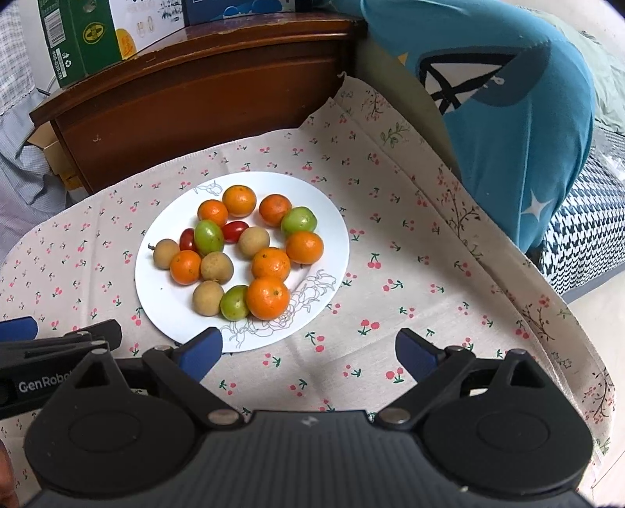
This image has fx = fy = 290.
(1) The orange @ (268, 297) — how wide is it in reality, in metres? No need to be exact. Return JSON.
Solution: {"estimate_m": 0.03}
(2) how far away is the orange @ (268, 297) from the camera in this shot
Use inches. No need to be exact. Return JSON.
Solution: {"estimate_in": 8}
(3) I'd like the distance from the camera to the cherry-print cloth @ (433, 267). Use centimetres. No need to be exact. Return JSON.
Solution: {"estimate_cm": 25}
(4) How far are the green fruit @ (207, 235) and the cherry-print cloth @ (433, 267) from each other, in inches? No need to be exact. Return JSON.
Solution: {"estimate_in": 8}
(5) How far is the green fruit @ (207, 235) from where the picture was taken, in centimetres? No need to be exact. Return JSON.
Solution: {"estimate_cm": 24}
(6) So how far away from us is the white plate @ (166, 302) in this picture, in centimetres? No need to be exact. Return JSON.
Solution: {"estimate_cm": 23}
